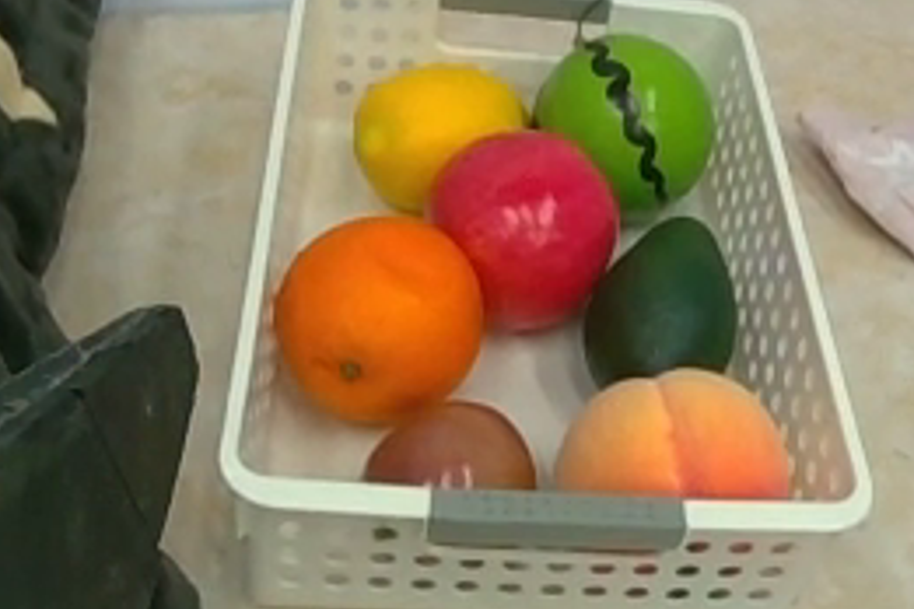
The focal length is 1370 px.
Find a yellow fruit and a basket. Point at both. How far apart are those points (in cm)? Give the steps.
Yellow fruit: at (432, 127), depth: about 59.2 cm
Basket: at (810, 383), depth: about 49.6 cm
Offset across the image: about 17.6 cm
Depth offset = 59.2 - 49.6 = 9.6 cm
Straight-line distance = sqrt(offset across the image^2 + depth offset^2) = sqrt(17.6^2 + 9.6^2) = 20.0 cm
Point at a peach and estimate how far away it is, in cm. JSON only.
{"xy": [670, 435], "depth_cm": 45.8}
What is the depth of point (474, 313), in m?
0.515
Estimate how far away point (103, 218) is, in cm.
60.1
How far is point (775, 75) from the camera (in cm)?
76.8
